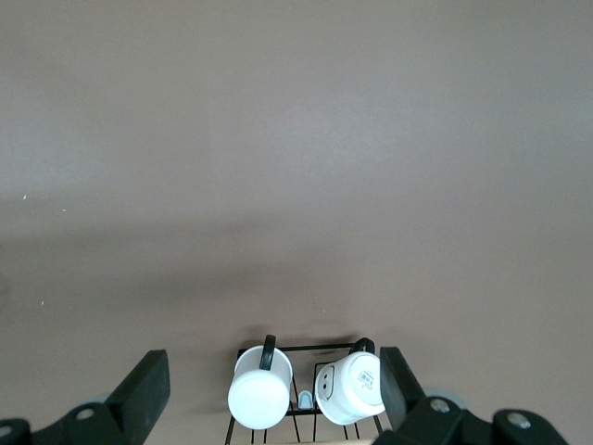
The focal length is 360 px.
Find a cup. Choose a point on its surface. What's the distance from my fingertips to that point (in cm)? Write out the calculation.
Where the fingertips would meet: pixel (275, 354), depth ≈ 16.4 cm
Cup: pixel (260, 387), depth ≈ 49.5 cm
Forward = object depth - fingertip depth = 49.5 - 16.4 = 33.1 cm
Right of the fingertips ≈ -4.2 cm
Down from the fingertips ≈ 16.6 cm
Total distance = √(forward² + right² + down²) = √(33.1² + (-4.2)² + 16.6²) = 37.3 cm
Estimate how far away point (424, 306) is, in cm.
64.4
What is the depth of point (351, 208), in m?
0.614
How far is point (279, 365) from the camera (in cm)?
54.3
